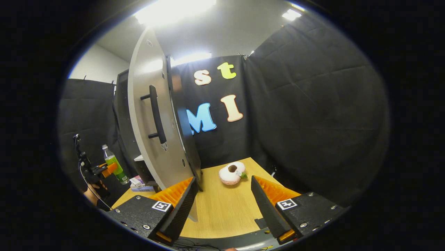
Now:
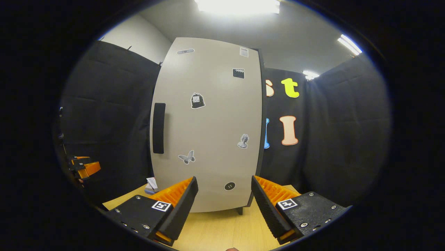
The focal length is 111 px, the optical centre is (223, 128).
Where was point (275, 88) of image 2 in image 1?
[212, 74]
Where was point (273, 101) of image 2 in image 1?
[212, 87]
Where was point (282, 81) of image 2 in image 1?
[218, 67]
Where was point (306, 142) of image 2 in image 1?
[253, 114]
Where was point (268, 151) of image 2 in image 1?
[217, 131]
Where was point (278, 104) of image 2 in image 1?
[217, 88]
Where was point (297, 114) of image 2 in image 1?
[237, 91]
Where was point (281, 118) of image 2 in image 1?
[221, 99]
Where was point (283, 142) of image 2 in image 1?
[229, 119]
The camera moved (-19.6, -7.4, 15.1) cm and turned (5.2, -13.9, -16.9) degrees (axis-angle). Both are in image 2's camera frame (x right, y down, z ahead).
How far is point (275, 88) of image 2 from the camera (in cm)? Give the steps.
Match in image 1: (212, 74)
Lens distortion: too large to triangulate
Estimated depth ≈ 91.4 cm
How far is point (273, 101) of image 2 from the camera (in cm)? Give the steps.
Match in image 1: (212, 87)
Lens distortion: too large to triangulate
Estimated depth ≈ 89.2 cm
